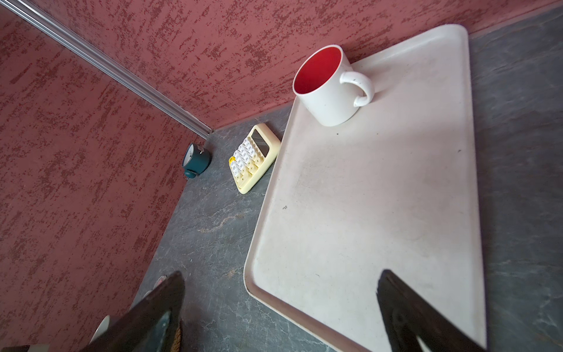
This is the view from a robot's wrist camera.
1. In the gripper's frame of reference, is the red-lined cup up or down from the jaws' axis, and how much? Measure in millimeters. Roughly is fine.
62 mm up
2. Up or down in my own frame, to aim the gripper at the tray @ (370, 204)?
Down
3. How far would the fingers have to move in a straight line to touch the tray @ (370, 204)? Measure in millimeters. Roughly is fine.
Roughly 184 mm
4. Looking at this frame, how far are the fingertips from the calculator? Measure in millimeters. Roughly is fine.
Roughly 338 mm
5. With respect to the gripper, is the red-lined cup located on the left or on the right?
Right
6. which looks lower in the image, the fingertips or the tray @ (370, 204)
The fingertips
